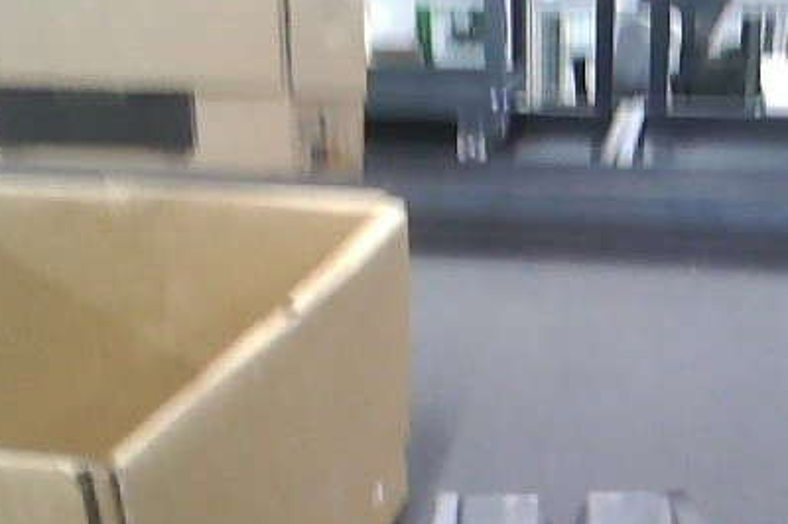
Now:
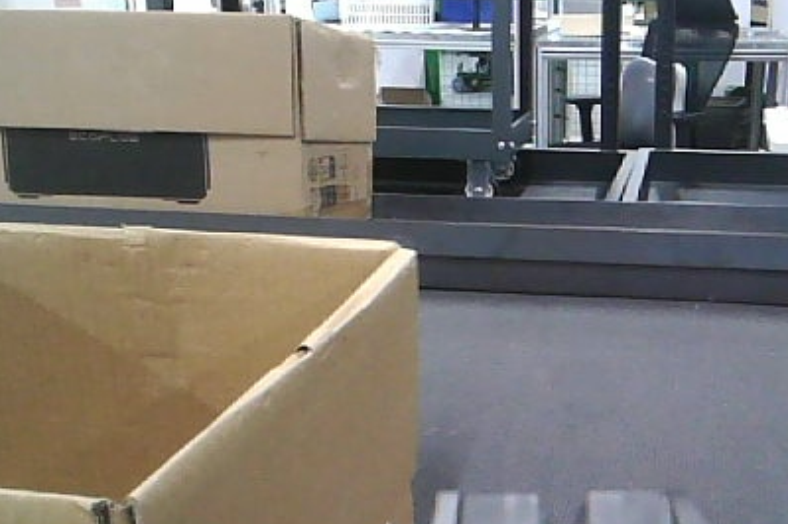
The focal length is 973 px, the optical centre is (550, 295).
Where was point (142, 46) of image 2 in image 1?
[129, 3]
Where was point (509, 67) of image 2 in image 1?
[502, 28]
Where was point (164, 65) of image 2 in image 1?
[150, 23]
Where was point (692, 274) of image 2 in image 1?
[687, 236]
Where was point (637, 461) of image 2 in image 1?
[631, 425]
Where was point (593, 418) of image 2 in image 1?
[587, 381]
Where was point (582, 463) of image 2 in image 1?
[575, 427]
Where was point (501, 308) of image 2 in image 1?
[494, 270]
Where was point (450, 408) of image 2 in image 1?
[443, 372]
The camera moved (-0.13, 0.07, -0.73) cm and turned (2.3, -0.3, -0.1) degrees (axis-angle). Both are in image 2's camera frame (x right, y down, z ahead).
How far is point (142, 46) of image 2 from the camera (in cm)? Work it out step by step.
In image 1: (129, 3)
Lens distortion: small
With the camera's turn undone = (129, 3) rotated by (-2.3, 0.3, 0.1) degrees = (140, 45)
Disparity in x = 140 − 142 = -2 px, too small to triangulate
Depth ≈ 109.9 cm
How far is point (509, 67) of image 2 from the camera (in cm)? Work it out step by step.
In image 1: (502, 28)
Lens distortion: small
With the camera's turn undone = (502, 28) rotated by (-2.3, 0.3, 0.1) degrees = (508, 70)
Disparity in y = 70 − 67 = 3 px, too small to triangulate
Depth ≈ 173.6 cm
